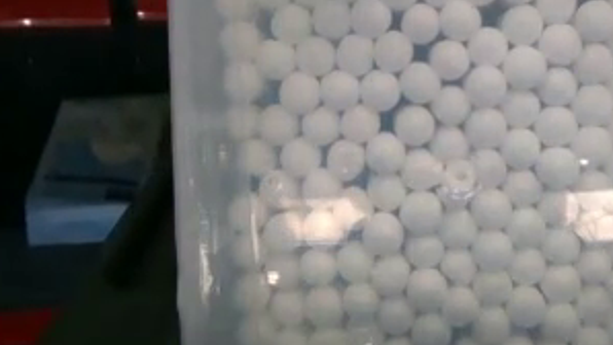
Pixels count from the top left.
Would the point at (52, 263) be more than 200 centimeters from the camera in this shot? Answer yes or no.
No.

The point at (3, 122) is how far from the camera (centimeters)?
Measured from the camera, the point at (3, 122) is 84 centimeters away.

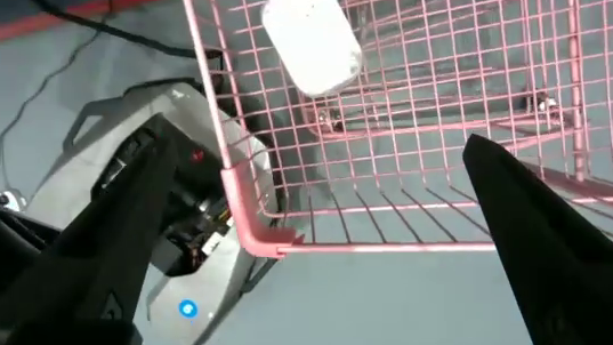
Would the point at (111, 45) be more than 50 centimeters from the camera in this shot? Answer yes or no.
Yes.

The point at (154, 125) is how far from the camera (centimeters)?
Measured from the camera, the point at (154, 125) is 84 centimeters away.

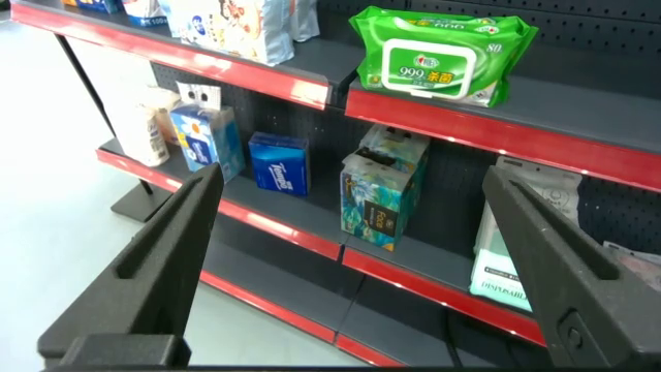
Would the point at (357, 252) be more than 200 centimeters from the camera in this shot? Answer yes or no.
No.

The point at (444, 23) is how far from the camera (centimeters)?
Measured from the camera, the point at (444, 23) is 43 centimeters away.

